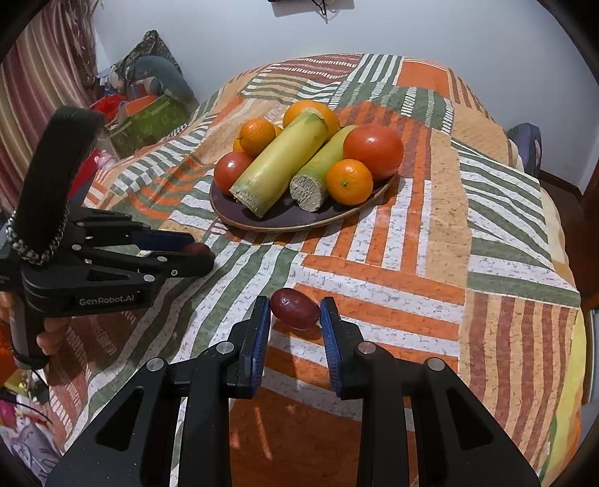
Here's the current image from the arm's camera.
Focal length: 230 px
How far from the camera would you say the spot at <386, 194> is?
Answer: about 0.183 m
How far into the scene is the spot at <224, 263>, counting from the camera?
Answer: about 0.184 m
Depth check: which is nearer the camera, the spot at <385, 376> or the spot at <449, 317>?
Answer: the spot at <385, 376>
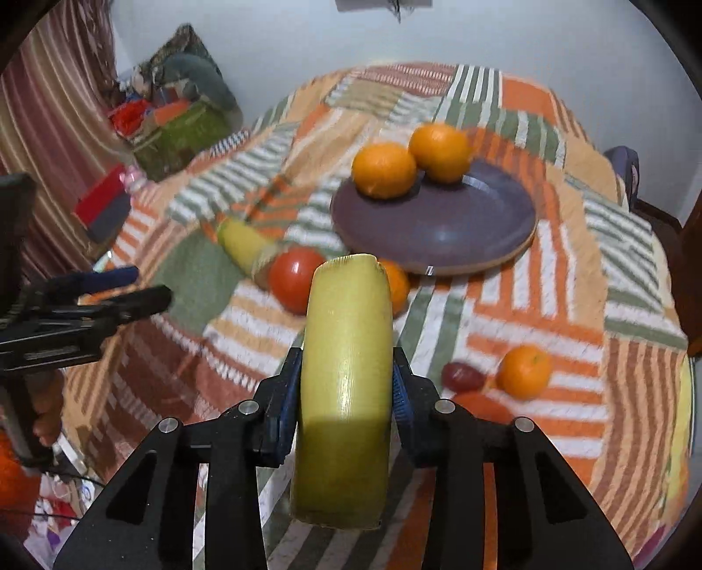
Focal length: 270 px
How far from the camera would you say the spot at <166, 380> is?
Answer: about 0.176 m
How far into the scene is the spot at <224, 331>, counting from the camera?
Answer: about 0.201 m
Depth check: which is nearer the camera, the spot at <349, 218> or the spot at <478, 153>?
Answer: the spot at <349, 218>
